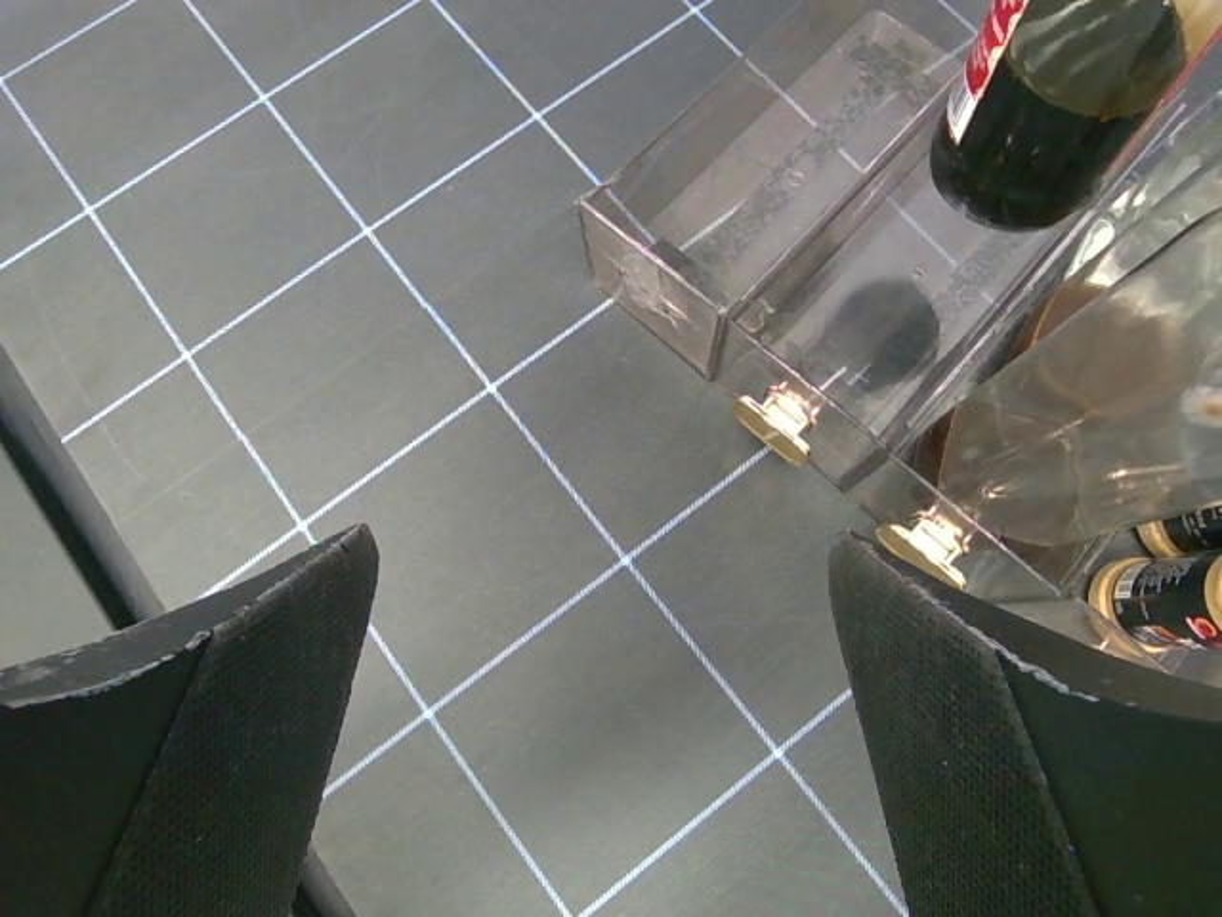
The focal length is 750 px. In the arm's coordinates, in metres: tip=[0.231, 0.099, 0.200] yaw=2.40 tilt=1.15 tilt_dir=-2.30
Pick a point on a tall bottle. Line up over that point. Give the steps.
Tall bottle: pixel (1062, 75)
Where the gripper would land: (613, 616)
Offset right in the image ~ 0.132 m
Offset up in the image ~ 0.144 m
Image right, in the arm's axes = (cos(yaw), sin(yaw)) = (cos(2.40), sin(2.40)) = (-0.737, 0.675)
Image up, in the arm's axes = (-sin(yaw), cos(yaw)) = (-0.675, -0.737)
Move = offset right * image right + offset up * image up = 0.132 * (-0.737, 0.675) + 0.144 * (-0.675, -0.737) = (-0.194, -0.017) m
Goal = tip + move = (0.231, 0.099) + (-0.194, -0.017) = (0.037, 0.082) m
Length of the move = sqrt((-0.194)**2 + (-0.017)**2) = 0.195 m
Lined up before moving (within 0.02 m)? 0.195 >= 0.02, so no
